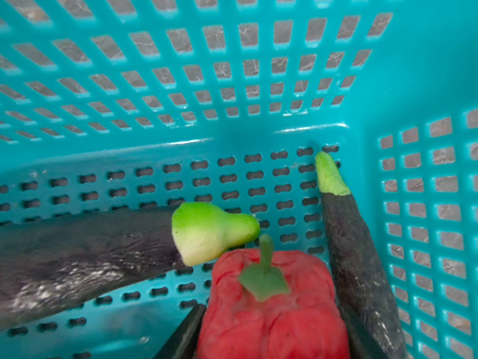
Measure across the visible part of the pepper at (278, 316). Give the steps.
Real span: about 4.6 cm
Endpoints: (204, 316), (340, 316)
Span in pixels = 340 - 204 = 136 px
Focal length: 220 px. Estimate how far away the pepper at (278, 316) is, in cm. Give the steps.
Depth = focal length * real span / span in pixels = 220 * 4.6 / 136 = 7.4 cm
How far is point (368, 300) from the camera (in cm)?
10.2
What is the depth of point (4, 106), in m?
0.085
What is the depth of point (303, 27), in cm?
7.1
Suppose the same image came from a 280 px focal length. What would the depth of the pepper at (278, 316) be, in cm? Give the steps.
Depth = focal length * real span / span in pixels = 280 * 4.6 / 136 = 9.5 cm
